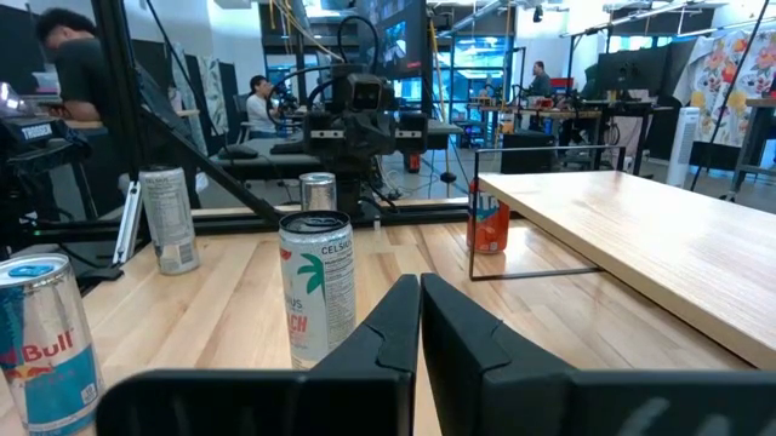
1. Suppose the lens faces north horizontally: is the blue Red Bull can located at (50, 365) more to the west or east of the image centre?
west
2. If the robot collected items in top-down order as shown in the photo, which of the silver can located at (317, 231) or the blue Red Bull can located at (50, 365) would be collected earlier?
the silver can
3. Suppose this photo were printed on window glass so it reads correctly from indoors. Seen from indoors, is the blue Red Bull can located at (50, 365) to the left or right of the silver can located at (317, 231)?
left
